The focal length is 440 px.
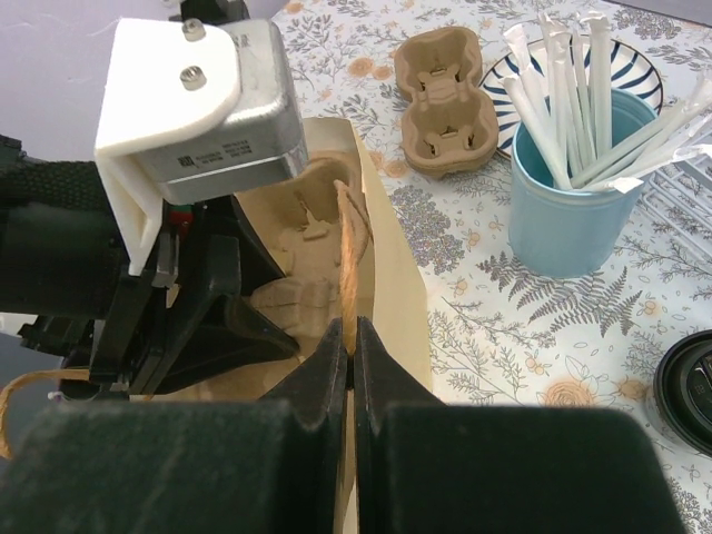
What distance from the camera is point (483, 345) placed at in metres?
0.444

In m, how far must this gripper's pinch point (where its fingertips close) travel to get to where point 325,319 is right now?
0.082

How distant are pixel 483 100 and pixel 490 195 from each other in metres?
0.107

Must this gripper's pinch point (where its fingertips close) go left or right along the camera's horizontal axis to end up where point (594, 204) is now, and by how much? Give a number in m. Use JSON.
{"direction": "right", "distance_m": 0.178}

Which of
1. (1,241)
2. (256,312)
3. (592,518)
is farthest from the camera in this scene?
(256,312)

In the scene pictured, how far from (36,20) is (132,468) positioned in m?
0.773

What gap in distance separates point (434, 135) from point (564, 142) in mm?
198

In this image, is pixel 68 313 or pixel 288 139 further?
pixel 68 313

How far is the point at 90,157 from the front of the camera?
0.725m

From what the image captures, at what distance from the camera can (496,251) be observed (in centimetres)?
47.9

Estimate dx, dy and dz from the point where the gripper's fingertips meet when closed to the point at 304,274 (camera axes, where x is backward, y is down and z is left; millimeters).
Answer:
(-137, -18, 33)

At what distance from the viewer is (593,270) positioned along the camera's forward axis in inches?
17.30

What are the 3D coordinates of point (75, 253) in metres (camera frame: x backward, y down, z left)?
(-0.142, -0.006, 0.092)

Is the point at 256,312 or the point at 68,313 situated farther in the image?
the point at 256,312

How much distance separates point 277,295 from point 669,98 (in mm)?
518

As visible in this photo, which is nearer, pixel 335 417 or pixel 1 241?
pixel 335 417

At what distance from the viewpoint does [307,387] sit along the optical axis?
0.283 ft

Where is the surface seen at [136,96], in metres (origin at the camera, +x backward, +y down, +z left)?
(-0.101, -0.041, 0.051)

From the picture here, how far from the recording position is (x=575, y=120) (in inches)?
14.03

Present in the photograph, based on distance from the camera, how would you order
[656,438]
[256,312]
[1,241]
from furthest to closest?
[656,438]
[256,312]
[1,241]

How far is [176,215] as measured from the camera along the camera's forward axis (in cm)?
14.1

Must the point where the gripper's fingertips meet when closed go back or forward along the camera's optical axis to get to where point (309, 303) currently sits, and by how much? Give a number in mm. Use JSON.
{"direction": "forward", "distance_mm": 84}

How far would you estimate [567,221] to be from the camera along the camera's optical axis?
35.1cm

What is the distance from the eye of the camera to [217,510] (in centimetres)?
2.9

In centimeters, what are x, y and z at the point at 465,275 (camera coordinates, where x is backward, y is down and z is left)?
(-47.9, 0.4, -12.0)

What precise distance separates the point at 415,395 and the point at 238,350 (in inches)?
5.99

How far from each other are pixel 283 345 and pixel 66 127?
2.187 ft
